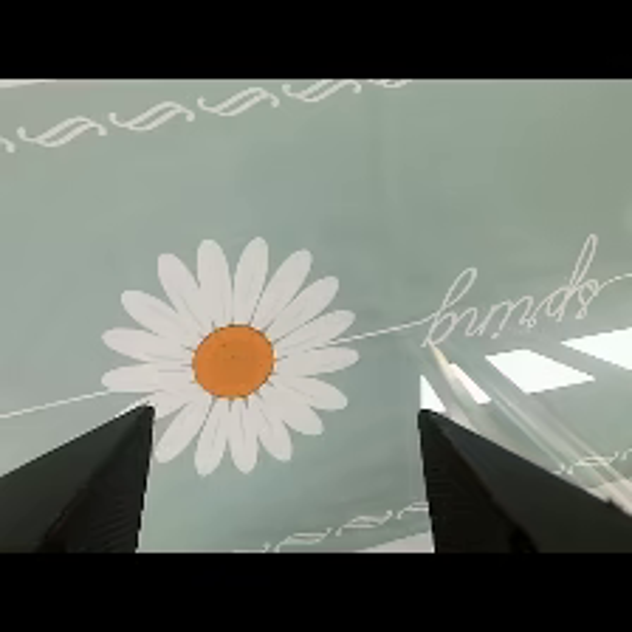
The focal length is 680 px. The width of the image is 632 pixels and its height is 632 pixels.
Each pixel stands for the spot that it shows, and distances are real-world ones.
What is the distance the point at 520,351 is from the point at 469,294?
0.153 feet

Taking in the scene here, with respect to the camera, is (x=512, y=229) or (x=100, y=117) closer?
(x=100, y=117)

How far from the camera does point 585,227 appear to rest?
1.079ft

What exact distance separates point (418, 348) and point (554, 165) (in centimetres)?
10.6

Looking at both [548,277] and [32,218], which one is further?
[548,277]

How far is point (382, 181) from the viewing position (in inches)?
11.67

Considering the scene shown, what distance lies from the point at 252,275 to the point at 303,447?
0.094 meters

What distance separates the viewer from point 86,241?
0.275 meters

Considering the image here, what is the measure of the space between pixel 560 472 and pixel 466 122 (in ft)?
0.689

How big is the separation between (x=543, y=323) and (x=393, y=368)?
0.081m

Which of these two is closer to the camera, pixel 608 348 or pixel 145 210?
pixel 145 210

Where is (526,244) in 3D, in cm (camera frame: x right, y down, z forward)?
(11.1, -4.0, 32.4)

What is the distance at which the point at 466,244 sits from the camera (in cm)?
31.7

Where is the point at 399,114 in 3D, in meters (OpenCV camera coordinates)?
(0.044, -0.090, 0.287)

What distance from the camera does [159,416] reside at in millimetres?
312

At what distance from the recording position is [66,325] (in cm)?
28.6

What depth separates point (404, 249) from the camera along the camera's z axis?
1.019 feet

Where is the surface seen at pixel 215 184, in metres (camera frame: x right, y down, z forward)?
(-0.032, -0.059, 0.280)

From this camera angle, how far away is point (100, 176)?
0.878ft

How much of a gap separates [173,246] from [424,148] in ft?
0.382

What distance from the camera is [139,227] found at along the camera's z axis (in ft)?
0.914
